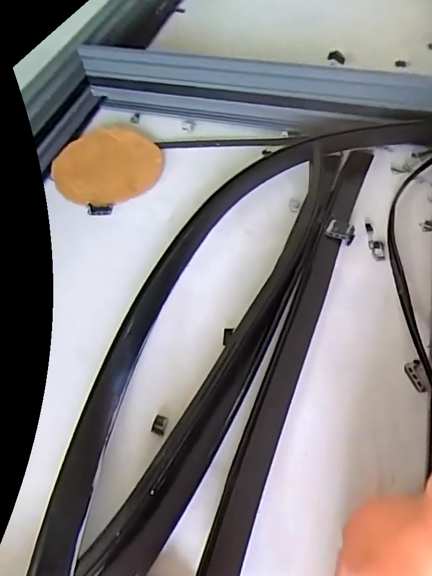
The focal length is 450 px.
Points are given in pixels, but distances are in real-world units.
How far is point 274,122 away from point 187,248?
0.278 metres

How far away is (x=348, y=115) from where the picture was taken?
63.7 centimetres

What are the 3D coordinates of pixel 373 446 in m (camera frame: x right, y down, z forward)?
(0.137, 0.138, 0.394)

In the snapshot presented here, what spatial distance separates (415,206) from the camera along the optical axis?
1.852 ft

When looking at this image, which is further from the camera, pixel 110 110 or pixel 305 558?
pixel 110 110

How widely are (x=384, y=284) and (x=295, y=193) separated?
0.576 ft

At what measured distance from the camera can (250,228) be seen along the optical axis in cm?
55.3

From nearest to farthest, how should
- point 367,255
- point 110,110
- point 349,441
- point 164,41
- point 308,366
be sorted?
1. point 349,441
2. point 308,366
3. point 367,255
4. point 110,110
5. point 164,41

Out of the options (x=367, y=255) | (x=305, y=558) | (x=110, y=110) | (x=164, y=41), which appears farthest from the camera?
(x=164, y=41)

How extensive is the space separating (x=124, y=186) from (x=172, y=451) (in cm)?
37.4

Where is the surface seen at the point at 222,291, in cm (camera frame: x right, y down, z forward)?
(0.8, 0.4, 52.4)

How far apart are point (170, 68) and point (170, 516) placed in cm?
58.7

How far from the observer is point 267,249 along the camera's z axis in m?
0.558

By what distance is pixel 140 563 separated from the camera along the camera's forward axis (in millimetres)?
336

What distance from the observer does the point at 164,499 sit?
1.178 feet

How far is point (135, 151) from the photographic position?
65.6 cm

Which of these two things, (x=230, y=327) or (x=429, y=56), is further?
(x=429, y=56)

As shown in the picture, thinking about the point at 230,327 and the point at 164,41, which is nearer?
the point at 230,327

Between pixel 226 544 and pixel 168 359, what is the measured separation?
177mm

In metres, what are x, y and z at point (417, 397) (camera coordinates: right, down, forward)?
(0.183, 0.100, 0.413)

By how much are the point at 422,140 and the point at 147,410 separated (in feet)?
1.627

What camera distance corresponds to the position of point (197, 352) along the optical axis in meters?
0.454

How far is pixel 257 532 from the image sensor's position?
354 mm
